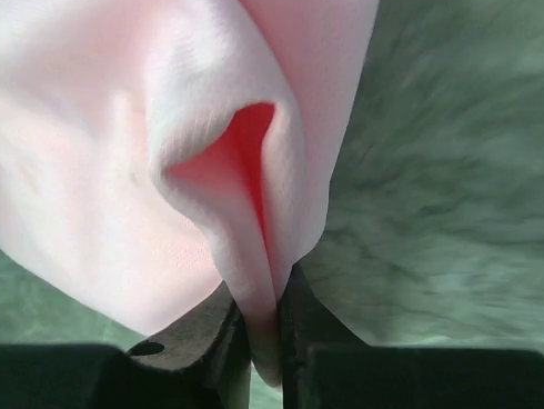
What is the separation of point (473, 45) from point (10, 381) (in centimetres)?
12.7

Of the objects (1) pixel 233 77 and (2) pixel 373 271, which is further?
(2) pixel 373 271

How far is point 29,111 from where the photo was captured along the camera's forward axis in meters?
0.18

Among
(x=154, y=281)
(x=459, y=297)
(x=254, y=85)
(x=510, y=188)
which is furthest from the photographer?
(x=154, y=281)

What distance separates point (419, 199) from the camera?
0.15m

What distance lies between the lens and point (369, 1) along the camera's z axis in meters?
0.12

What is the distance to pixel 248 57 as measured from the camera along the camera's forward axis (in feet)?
0.36

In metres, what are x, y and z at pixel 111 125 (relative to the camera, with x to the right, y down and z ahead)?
(-0.061, -0.030, 0.167)

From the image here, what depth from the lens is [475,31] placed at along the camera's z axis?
116mm

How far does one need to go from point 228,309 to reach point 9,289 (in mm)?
347

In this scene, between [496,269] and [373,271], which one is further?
[373,271]

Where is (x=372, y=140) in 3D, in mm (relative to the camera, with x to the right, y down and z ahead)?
(34, -21, 146)

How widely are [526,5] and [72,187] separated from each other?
7.15 inches

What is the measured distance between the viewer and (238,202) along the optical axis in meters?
0.11

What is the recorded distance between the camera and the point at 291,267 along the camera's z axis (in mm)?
129

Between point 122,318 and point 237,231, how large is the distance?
12.8 cm

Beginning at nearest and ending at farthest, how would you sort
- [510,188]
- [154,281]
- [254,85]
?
[254,85], [510,188], [154,281]

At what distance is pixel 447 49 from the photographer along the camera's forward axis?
0.12m

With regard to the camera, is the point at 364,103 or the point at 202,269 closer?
the point at 364,103

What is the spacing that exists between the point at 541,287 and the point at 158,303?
153 millimetres

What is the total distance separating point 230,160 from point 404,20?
6.3cm

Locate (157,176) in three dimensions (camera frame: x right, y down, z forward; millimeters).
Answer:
(-28, -7, 108)

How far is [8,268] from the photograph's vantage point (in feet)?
1.14
